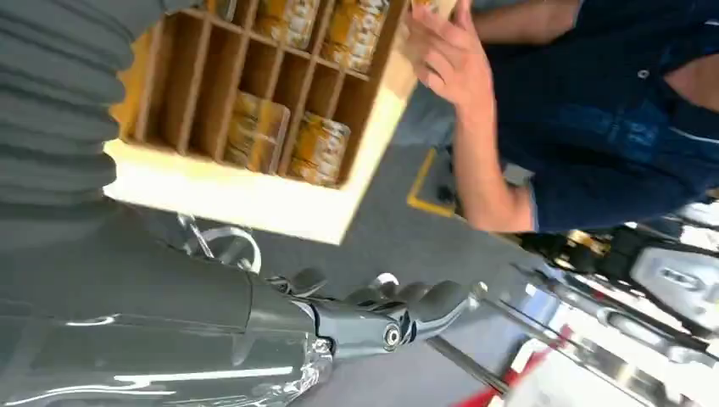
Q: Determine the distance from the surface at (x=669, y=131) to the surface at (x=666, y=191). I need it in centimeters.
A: 8.1 centimetres.
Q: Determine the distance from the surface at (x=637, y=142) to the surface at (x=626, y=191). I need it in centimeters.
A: 7.1 centimetres.
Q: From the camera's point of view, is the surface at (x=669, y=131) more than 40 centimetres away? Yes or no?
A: Yes.
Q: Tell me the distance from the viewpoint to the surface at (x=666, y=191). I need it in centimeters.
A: 50.2 centimetres.
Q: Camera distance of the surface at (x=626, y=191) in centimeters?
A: 51.1 centimetres.
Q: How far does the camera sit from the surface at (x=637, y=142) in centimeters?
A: 51.2 centimetres.
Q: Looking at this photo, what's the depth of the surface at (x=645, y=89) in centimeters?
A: 50.8 centimetres.
